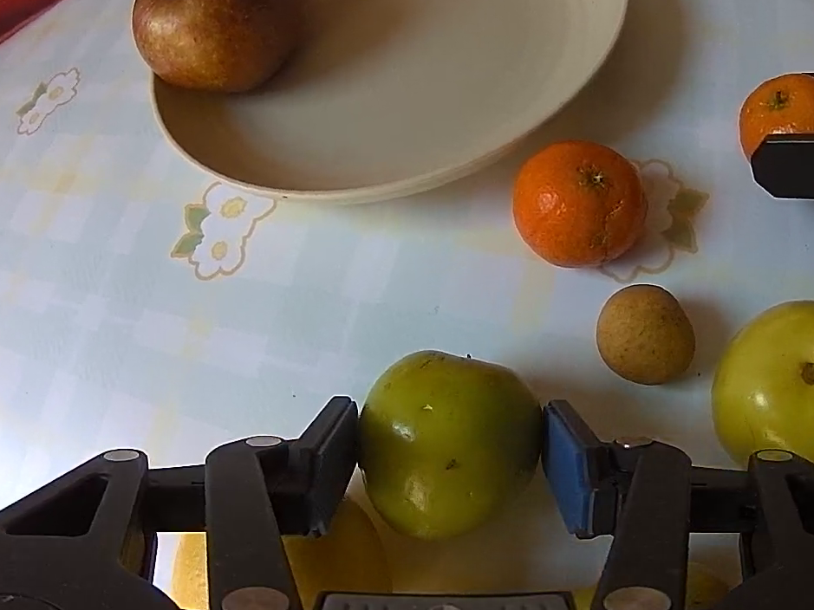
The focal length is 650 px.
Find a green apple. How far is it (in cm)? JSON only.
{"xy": [797, 379], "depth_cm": 13.3}
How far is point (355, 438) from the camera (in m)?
0.141
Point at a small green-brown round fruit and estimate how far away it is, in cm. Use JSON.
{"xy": [643, 332], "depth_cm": 16.4}
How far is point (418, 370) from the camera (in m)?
0.144
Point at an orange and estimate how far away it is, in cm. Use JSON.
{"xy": [576, 195], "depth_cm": 17.6}
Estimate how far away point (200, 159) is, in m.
0.214
